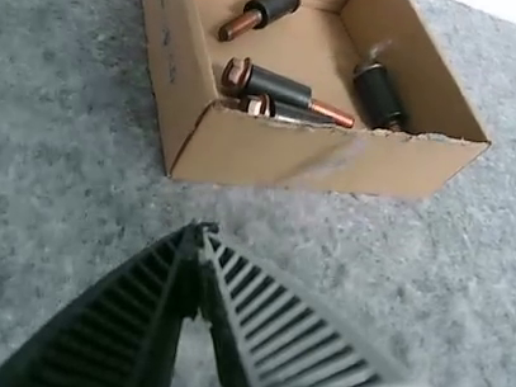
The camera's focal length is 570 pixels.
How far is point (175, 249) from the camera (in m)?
0.120
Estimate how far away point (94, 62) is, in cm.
27.1
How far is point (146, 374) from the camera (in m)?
0.088
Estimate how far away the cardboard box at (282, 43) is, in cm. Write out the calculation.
True span ≈ 15.4 cm
Edge pixels: (146, 34), (439, 54)
Span in the image = √((439 - 146)² + (54 - 34)²) = 294 px
Distance = focal length × true span / span in the image = 570 × 15.4 / 294 = 29.9 cm
